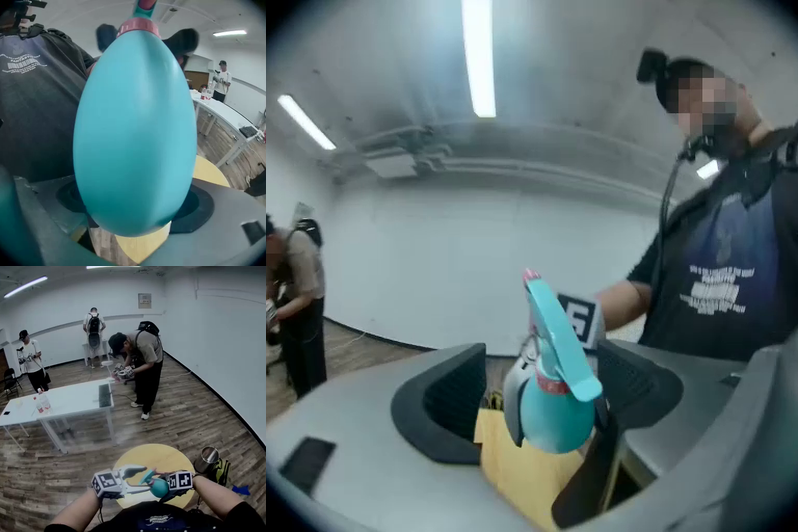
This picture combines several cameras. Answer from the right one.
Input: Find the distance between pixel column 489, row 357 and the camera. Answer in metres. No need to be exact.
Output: Around 2.44 metres.
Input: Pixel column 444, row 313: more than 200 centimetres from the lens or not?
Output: Yes.
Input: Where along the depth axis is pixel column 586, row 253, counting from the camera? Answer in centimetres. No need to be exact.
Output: Around 279 centimetres.
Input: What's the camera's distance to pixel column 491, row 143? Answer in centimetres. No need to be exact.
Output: Around 253 centimetres.
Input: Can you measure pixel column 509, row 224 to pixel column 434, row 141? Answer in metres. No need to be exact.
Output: Around 2.18 metres.
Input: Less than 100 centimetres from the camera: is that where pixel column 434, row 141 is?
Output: No.
